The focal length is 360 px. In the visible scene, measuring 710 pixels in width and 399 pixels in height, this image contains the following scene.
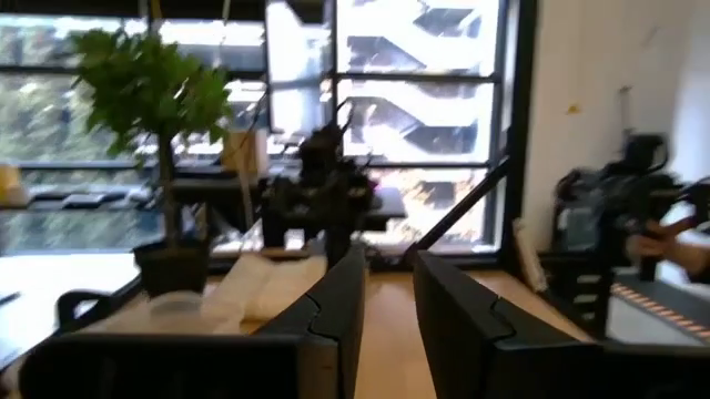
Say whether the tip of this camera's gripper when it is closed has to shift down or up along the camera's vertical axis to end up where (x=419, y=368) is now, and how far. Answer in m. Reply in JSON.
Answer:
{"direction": "down", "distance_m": 0.182}

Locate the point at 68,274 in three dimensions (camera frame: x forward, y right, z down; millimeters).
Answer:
(2758, -2253, 556)

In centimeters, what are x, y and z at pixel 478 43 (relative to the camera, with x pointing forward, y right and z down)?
(303.7, 102.3, -135.4)

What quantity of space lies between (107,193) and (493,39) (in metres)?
3.04

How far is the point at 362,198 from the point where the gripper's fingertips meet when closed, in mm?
477

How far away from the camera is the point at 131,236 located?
10.067ft

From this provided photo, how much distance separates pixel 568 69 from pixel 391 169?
1567 mm

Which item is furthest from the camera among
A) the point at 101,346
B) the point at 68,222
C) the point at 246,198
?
the point at 68,222

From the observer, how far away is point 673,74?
2.64 meters

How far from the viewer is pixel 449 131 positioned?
3.23m

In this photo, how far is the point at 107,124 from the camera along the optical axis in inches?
20.74

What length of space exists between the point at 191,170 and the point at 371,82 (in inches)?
90.21

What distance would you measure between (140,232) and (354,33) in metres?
2.48

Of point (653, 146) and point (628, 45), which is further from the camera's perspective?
point (628, 45)

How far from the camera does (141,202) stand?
5.834ft

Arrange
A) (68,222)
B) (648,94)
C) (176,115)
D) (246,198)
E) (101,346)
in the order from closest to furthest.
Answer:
1. (101,346)
2. (176,115)
3. (246,198)
4. (648,94)
5. (68,222)

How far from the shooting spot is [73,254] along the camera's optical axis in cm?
308.1

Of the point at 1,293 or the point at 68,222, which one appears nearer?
the point at 1,293

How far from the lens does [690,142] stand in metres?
2.61

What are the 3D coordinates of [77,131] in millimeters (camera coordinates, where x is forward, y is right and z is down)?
(2864, -2268, -577)

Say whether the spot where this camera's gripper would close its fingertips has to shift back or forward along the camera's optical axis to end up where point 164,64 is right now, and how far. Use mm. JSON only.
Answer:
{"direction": "forward", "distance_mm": 393}

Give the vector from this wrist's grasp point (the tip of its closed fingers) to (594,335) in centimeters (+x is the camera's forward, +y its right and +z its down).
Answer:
(39.7, 32.6, 17.0)

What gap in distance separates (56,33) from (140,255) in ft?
10.61

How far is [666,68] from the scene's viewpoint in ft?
8.63

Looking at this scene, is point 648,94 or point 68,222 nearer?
point 648,94

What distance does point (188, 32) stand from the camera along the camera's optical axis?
8.584 ft

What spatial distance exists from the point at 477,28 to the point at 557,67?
0.76m
